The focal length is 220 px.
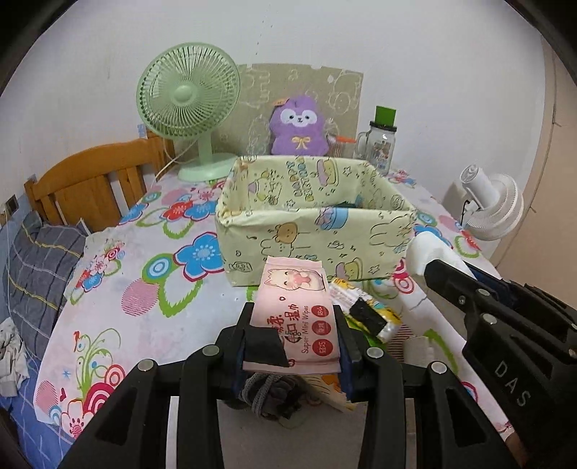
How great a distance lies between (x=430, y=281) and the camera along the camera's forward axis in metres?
0.119

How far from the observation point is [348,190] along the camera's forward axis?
331mm

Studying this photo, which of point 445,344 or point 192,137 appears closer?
point 445,344

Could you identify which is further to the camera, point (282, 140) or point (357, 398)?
point (282, 140)

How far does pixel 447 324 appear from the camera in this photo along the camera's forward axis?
0.677 feet

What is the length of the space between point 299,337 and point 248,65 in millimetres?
663

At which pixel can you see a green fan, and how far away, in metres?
[187,108], 0.327 metres

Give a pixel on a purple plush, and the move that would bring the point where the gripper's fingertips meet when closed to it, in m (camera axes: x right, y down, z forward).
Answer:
(299, 126), offset (0.021, -0.341, 0.347)

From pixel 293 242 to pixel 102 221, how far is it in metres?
0.918

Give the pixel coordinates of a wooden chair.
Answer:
[90,180]

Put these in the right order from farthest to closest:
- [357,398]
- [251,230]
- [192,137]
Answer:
[192,137] > [251,230] > [357,398]

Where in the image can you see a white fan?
[490, 205]

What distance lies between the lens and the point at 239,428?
13.4 cm

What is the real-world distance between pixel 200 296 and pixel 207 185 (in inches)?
12.08

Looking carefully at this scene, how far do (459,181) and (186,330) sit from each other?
1.027 m

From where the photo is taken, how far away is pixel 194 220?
1.147 feet

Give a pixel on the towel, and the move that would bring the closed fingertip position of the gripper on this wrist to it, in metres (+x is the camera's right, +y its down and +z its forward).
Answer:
(427,248), offset (0.090, -0.037, -0.004)

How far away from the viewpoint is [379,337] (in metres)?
0.165

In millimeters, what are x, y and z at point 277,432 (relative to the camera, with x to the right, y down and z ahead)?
(-11, 144, 133)

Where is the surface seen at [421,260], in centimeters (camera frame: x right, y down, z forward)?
(8.5, 0.5, 12.6)

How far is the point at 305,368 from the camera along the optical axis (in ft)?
0.264

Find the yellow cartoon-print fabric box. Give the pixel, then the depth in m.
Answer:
(314, 230), 0.197 m

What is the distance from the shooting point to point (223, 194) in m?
0.205
